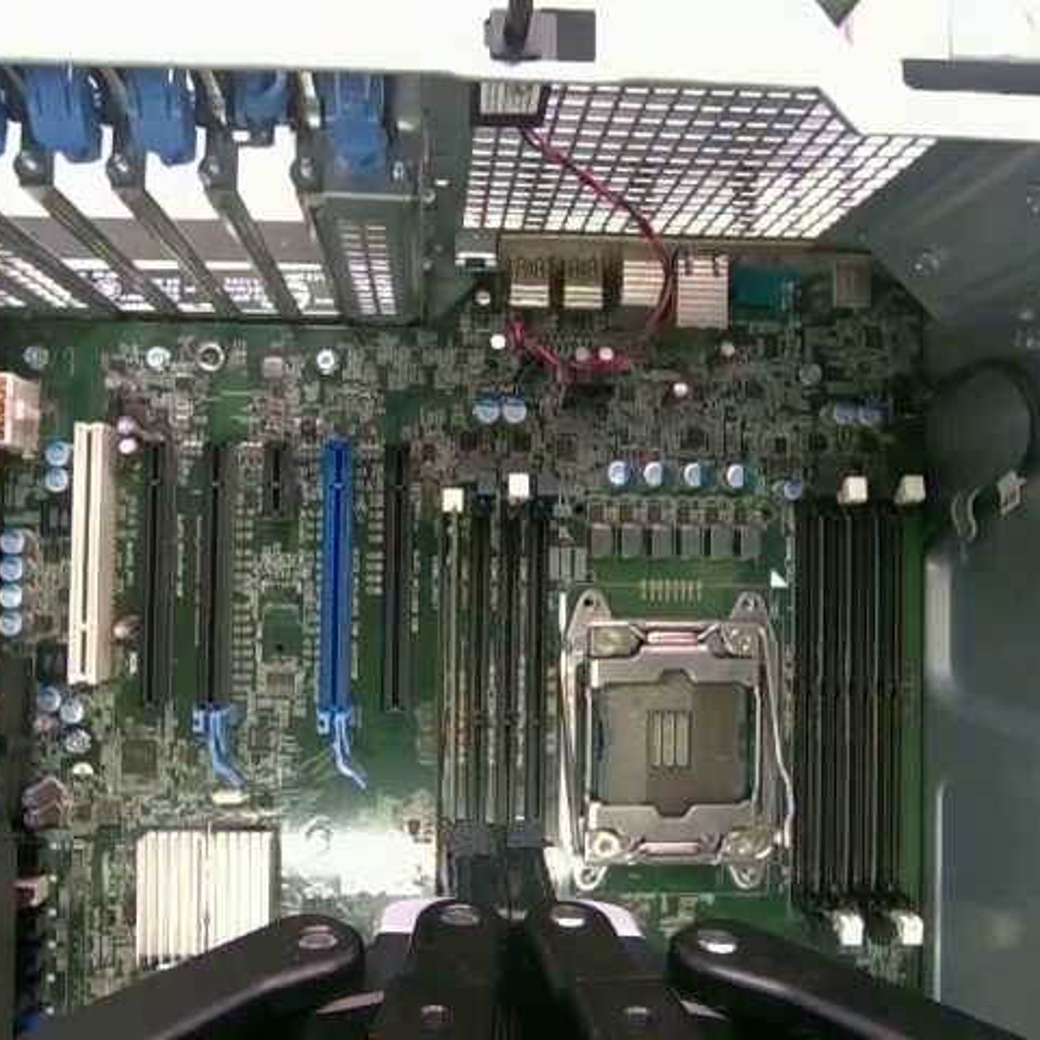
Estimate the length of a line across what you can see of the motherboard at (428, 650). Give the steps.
Real size ≈ 31.2 cm
Endpoints: (32, 663), (920, 636)
Apparent size = √((920 - 32)² + (663 - 636)²) = 888 px
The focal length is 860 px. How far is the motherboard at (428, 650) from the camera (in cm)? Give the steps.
Depth = focal length × real size / apparent size = 860 × 31.2 / 888 = 30.2 cm
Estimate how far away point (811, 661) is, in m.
0.30
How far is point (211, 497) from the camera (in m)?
0.29
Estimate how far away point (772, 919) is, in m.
0.30
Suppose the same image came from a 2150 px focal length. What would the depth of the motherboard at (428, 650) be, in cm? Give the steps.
Depth = focal length × real size / apparent size = 2150 × 31.2 / 888 = 75.5 cm
